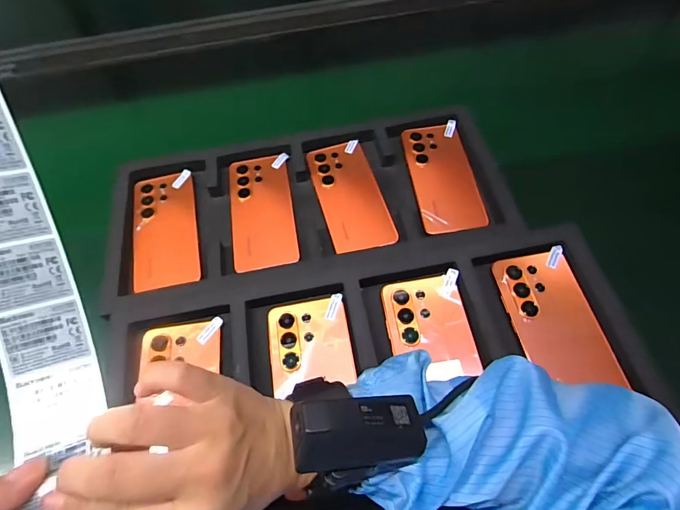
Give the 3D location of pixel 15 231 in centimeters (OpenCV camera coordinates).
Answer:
(-17.7, -1.3, 22.1)

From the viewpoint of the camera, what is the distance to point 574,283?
1.322 ft

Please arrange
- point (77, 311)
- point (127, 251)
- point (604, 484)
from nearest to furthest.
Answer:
point (604, 484), point (77, 311), point (127, 251)

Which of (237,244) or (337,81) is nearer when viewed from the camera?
(237,244)

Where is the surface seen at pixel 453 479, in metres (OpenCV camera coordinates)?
(0.063, 0.124, 0.222)

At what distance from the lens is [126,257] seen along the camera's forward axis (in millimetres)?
478

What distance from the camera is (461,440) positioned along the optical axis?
0.218 meters

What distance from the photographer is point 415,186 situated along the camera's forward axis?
51.4 centimetres

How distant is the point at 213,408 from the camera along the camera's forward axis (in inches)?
8.03

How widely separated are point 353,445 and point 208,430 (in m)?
0.071

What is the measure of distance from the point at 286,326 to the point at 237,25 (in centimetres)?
73.5

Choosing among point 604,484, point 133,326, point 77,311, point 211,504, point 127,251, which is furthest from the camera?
point 127,251

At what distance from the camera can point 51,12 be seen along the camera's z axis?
44.80 inches

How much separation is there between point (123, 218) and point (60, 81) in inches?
21.57

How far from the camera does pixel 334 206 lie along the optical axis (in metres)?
0.507

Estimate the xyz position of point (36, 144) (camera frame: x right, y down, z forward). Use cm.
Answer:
(-63.6, -23.1, 84.7)

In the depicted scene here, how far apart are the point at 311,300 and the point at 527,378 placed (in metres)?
0.221

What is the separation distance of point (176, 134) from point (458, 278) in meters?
0.890

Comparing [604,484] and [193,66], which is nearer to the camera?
[604,484]

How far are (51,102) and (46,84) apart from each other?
3.5 cm

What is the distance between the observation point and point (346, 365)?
1.234ft

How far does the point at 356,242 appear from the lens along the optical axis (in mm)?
475

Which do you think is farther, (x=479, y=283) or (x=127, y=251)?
(x=127, y=251)
